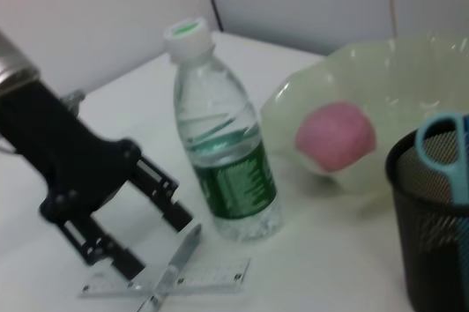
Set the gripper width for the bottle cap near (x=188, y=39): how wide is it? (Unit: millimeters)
31 millimeters, roughly.
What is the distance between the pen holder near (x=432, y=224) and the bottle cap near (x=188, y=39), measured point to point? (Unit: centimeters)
I'd say 19.0 centimeters.
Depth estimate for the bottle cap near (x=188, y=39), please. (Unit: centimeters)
Depth: 35.1 centimeters.
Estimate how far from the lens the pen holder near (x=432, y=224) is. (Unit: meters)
Depth: 0.271 meters.
